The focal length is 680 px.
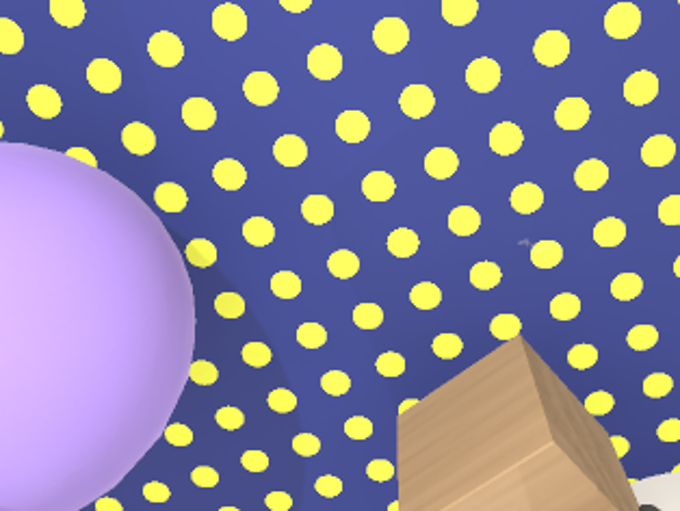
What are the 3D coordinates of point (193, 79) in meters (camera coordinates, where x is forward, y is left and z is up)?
(0.124, 0.027, 0.032)

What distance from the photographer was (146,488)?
167mm

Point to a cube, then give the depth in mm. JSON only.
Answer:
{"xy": [516, 488], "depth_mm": 117}

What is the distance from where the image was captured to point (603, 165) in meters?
0.125

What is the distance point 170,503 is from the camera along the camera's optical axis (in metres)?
0.169

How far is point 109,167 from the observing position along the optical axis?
13.3 cm

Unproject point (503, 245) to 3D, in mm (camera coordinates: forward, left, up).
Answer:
(134, -32, 2)

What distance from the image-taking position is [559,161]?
0.125 metres

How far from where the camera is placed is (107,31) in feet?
0.398

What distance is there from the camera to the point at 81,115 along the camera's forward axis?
0.129 metres

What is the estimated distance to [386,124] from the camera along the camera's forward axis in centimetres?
12.5
